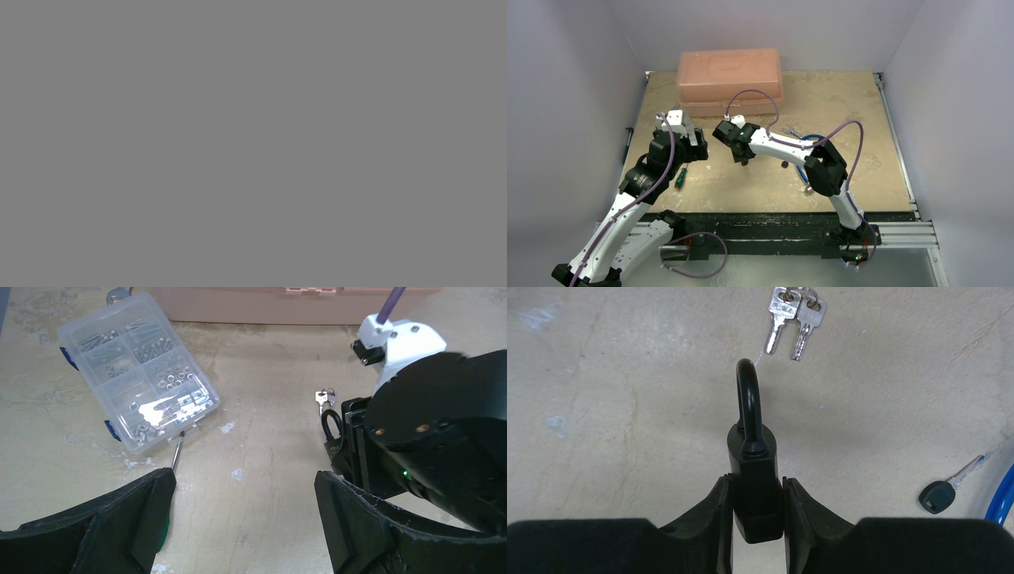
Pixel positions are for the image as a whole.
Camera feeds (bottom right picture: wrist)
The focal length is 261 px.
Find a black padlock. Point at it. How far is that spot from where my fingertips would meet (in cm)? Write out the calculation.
Where the fingertips would meet: at (762, 480), depth ≈ 14.8 cm
Black padlock: at (753, 460), depth ≈ 11.6 cm
Forward = object depth - fingertip depth = 11.6 - 14.8 = -3.2 cm
Right of the fingertips ≈ -0.3 cm
Down from the fingertips ≈ -1.5 cm
Straight-line distance = sqrt(forward^2 + right^2 + down^2) = sqrt((-3.2)^2 + (-0.3)^2 + (-1.5)^2) = 3.5 cm
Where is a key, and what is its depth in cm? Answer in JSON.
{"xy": [938, 495], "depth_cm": 21.6}
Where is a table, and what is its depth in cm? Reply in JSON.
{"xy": [626, 406], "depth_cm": 18.2}
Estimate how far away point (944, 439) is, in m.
0.21
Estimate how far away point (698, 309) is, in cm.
16.6
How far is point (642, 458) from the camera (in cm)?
19.5
